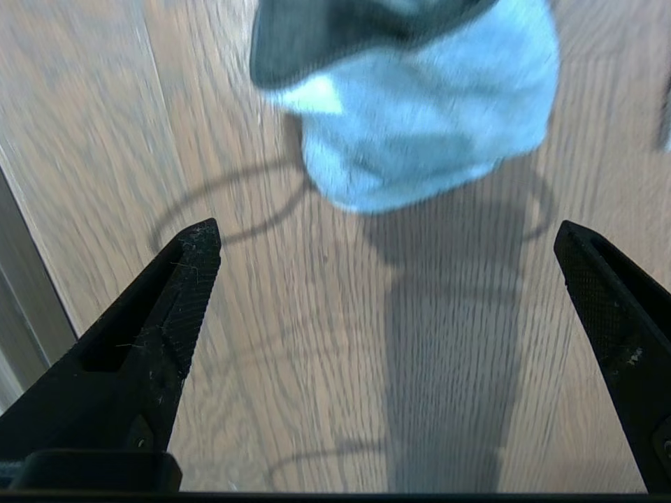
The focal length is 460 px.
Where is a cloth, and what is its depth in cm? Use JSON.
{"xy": [414, 79], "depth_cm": 19.1}
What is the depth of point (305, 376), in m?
0.36
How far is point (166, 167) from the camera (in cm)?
27.9
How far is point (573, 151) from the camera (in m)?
0.27
